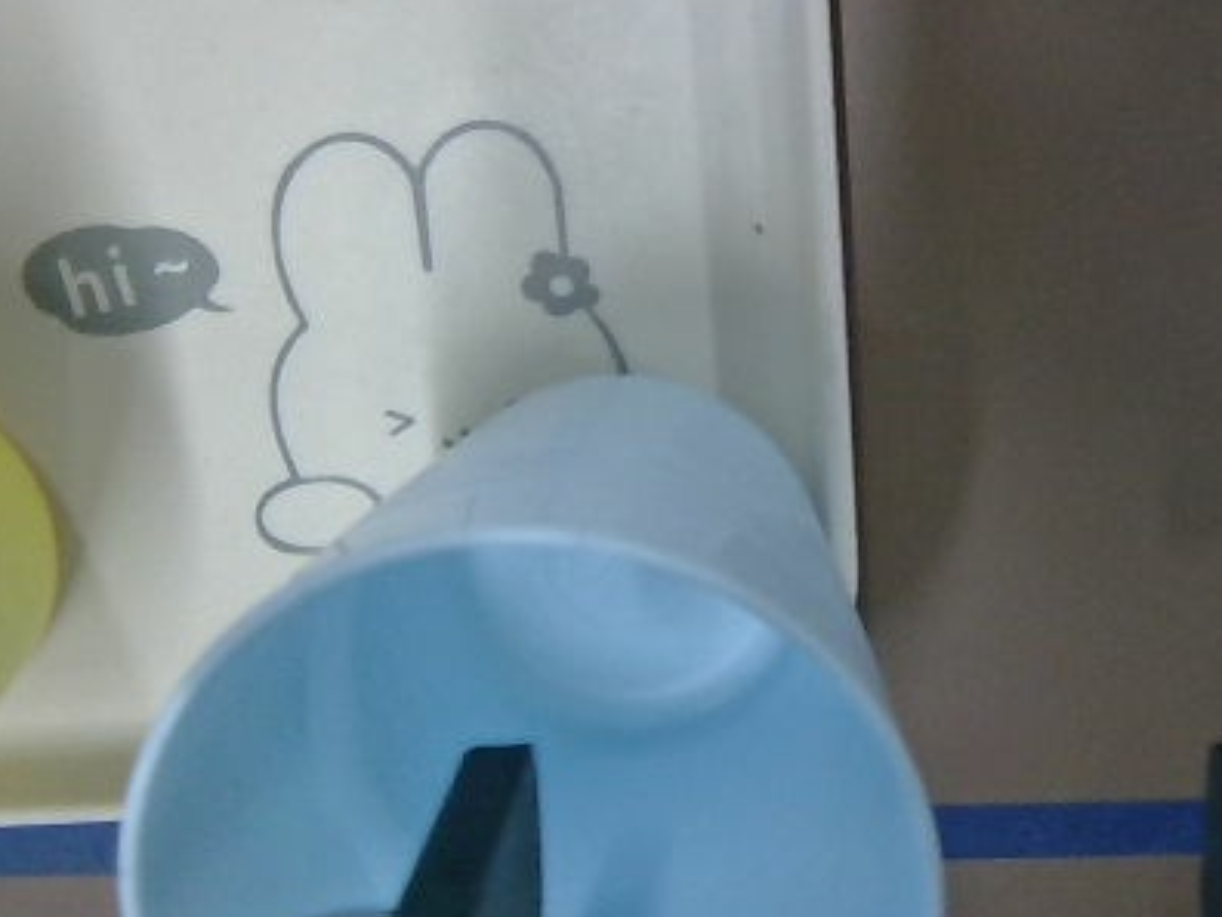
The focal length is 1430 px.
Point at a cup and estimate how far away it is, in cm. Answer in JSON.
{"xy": [603, 585], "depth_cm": 21.6}
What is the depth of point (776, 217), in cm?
20.2
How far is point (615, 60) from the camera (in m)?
0.198
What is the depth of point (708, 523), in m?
0.146
